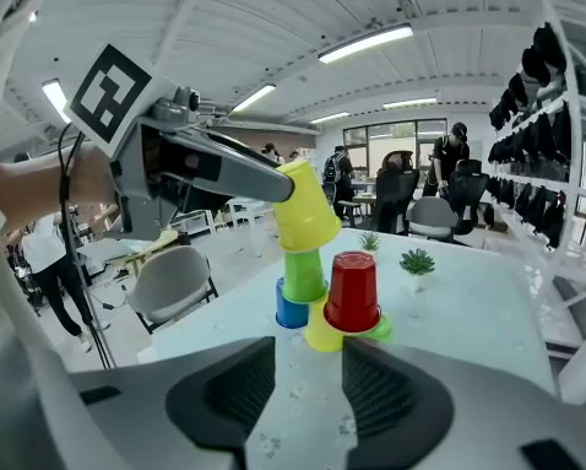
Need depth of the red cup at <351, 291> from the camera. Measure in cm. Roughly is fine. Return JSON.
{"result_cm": 18}

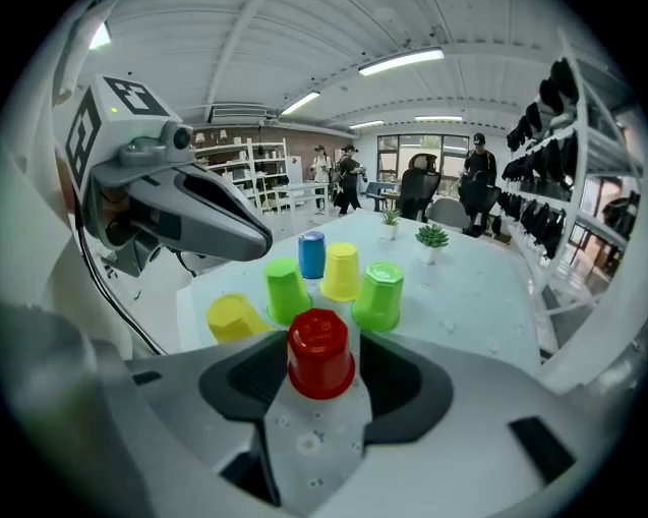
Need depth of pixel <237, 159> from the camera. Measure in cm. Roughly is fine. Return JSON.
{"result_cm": 319}

